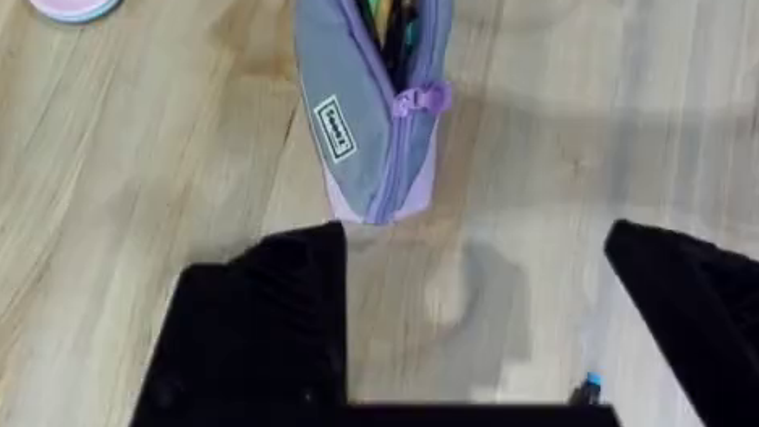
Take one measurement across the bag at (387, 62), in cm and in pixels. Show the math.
True size: about 9.6 cm
Edges: (296, 62), (442, 62)
Size in pixels = 442 - 296 = 146 px
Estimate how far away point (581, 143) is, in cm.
43.4
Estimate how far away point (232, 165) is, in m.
0.426
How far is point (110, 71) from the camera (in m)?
0.439
